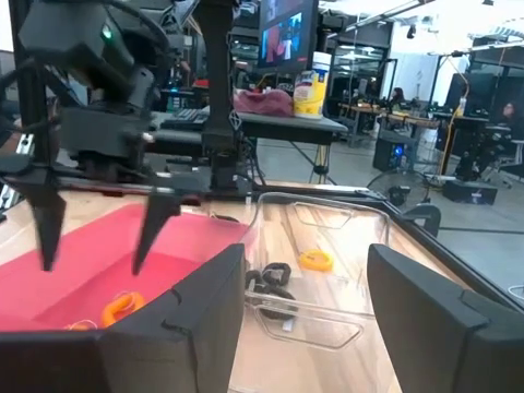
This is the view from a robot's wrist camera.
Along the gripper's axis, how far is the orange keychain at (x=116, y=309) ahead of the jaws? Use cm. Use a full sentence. Moving straight along its axis, the tool tip reaches the level of the orange keychain at (x=116, y=309) after 20.9 cm.
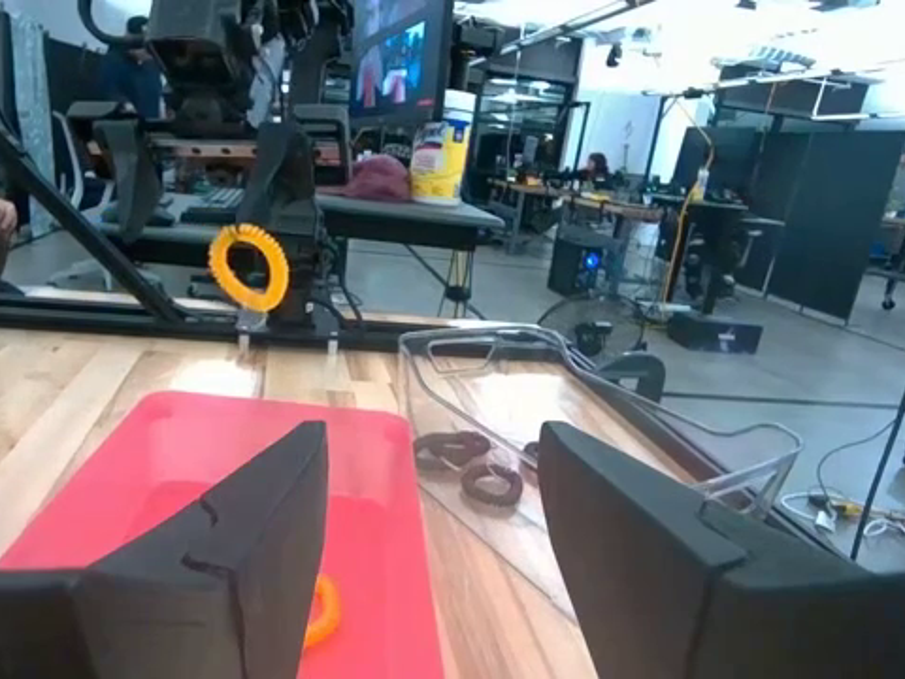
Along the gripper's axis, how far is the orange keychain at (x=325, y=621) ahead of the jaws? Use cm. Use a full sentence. Moving straight along its axis, the tool tip reaches the level of the orange keychain at (x=325, y=621) after 16.2 cm.
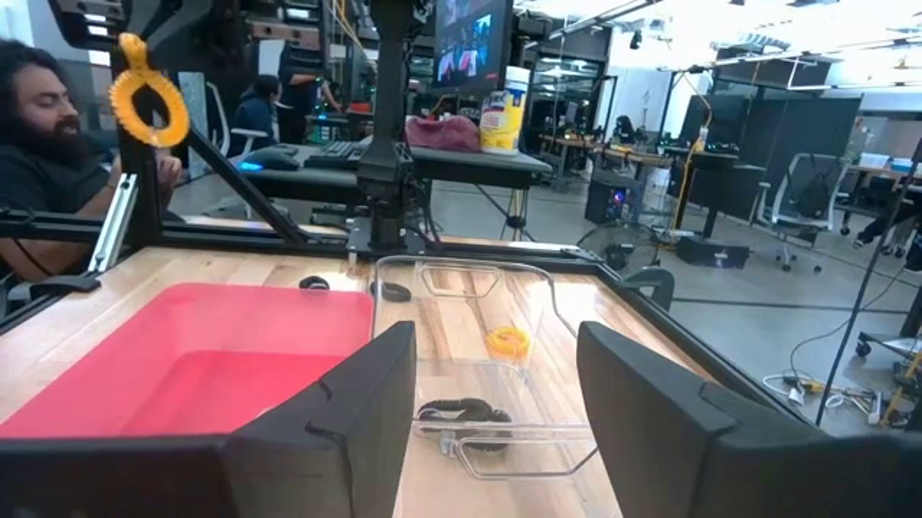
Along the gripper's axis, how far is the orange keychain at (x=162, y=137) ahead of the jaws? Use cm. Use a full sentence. Moving straight along its axis, the tool tip reaches the level of the orange keychain at (x=162, y=137) after 20.5 cm.
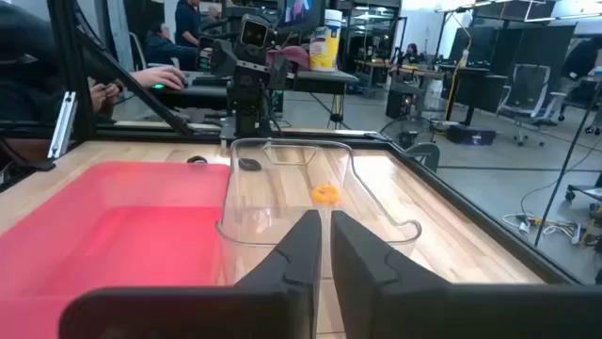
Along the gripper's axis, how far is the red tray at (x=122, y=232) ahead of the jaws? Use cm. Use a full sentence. Moving straight along its axis, the tool tip reaches the level of the red tray at (x=122, y=232) after 24.0 cm.
